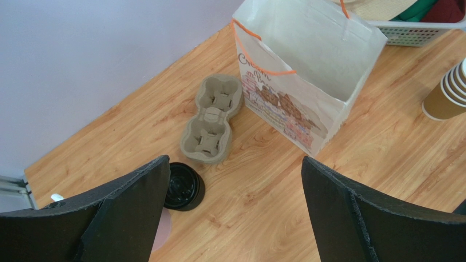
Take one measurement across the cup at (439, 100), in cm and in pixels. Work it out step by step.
Real size ≈ 6.5 cm
Endpoints: (431, 91), (453, 116)
Size in pixels = √((453 − 431)² + (116 − 91)²) = 33 px
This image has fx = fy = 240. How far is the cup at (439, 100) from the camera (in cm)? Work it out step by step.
Distance from the camera = focal length × real size ÷ size in pixels = 240 × 6.5 ÷ 33 = 47.3 cm
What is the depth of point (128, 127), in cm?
62.1
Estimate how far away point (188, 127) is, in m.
0.53
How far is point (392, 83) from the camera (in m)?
0.57
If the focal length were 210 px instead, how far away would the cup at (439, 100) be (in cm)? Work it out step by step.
Distance from the camera = focal length × real size ÷ size in pixels = 210 × 6.5 ÷ 33 = 41.4 cm
